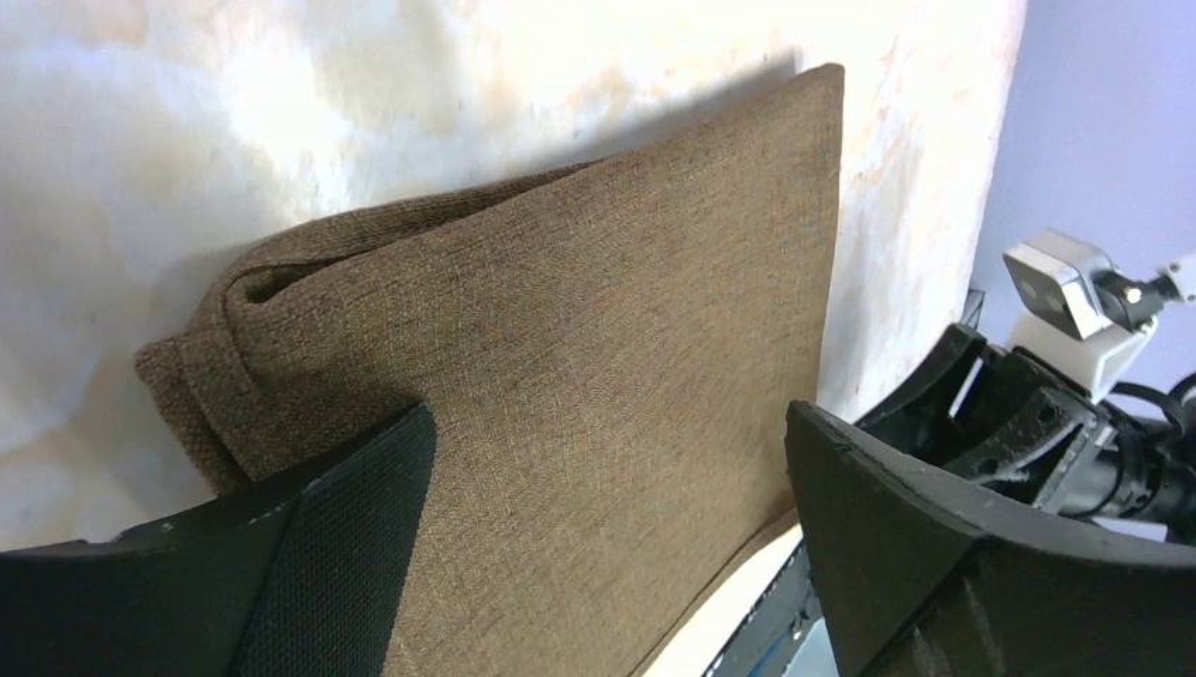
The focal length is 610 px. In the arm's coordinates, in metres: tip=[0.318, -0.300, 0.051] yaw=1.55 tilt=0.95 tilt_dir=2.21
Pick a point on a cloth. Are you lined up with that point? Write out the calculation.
Cloth: pixel (583, 302)
Where the gripper would land if lowered vertically: (527, 383)
Gap right in the picture: about 0.021 m
Gap up in the picture: about 0.019 m
Picture right, in the arm's axes = (cos(yaw), sin(yaw)) = (cos(1.55), sin(1.55)) = (0.021, 1.000)
Picture up, in the arm's axes = (-sin(yaw), cos(yaw)) = (-1.000, 0.021)
Move = gap right * picture right + gap up * picture up = 0.021 * (0.021, 1.000) + 0.019 * (-1.000, 0.021) = (-0.019, 0.021) m
Goal = tip + move = (0.318, -0.300) + (-0.019, 0.021) = (0.299, -0.279) m
Length of the move = sqrt((-0.019)^2 + 0.021^2) = 0.028 m
Lined up (within 0.02 m)? 0.028 >= 0.02, so no
